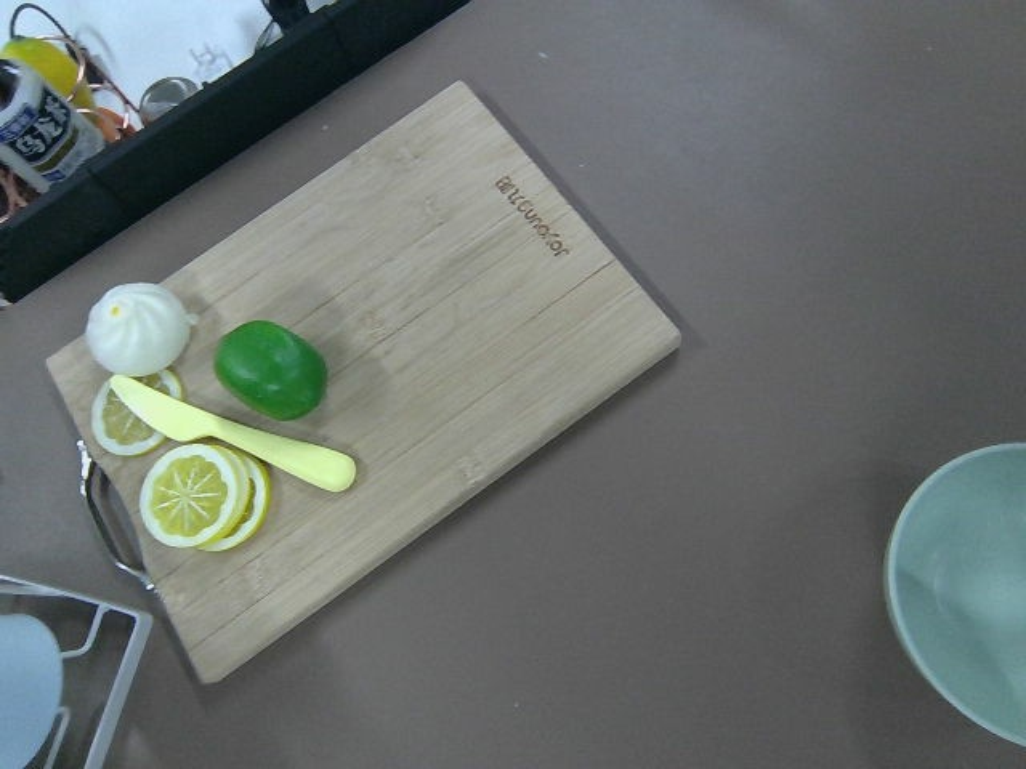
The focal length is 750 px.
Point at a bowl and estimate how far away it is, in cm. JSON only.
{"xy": [956, 548], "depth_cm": 38.9}
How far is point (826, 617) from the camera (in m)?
0.390
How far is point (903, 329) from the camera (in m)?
0.431
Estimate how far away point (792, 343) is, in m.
0.437
